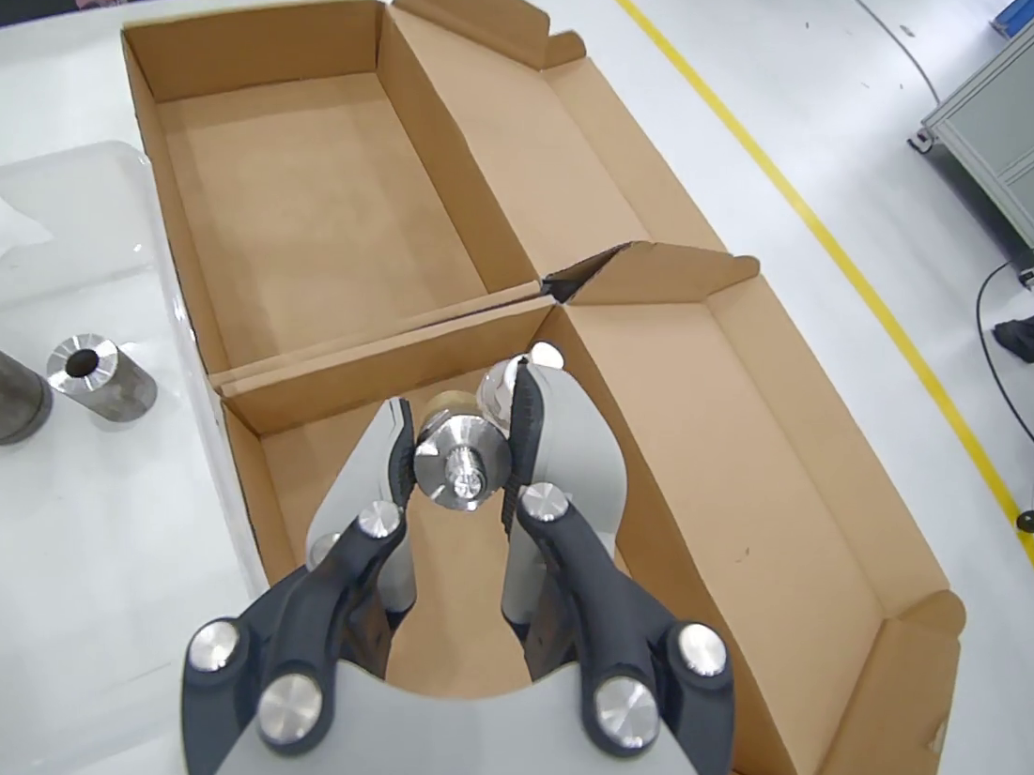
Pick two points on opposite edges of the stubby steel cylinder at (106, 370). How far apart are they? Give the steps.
Physical size: about 3.7 cm
Opposite edges: (86, 406), (119, 349)
Apparent size = sqrt((119 - 86)^2 + (406 - 349)^2) = 66 px
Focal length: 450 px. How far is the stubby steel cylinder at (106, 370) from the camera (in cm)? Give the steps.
Depth = focal length * physical size / apparent size = 450 * 3.7 / 66 = 25.2 cm
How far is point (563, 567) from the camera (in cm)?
7.9
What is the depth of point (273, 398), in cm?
25.8
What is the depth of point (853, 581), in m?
0.34
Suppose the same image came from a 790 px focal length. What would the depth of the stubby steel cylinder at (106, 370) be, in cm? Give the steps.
Depth = focal length * physical size / apparent size = 790 * 3.7 / 66 = 44.3 cm
